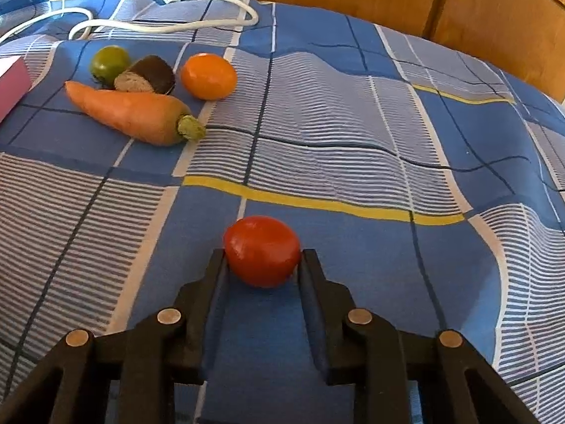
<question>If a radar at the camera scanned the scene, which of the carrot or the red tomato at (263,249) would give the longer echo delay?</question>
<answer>the carrot</answer>
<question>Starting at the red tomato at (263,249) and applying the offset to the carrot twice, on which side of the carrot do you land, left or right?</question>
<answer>left</answer>
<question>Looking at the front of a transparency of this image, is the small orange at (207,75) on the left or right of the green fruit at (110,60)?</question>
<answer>right</answer>
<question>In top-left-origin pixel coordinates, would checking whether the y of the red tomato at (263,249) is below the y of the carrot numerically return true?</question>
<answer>no</answer>
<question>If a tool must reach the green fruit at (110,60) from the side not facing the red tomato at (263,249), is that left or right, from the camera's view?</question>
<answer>left</answer>
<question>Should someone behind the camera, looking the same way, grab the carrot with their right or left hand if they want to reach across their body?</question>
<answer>right</answer>
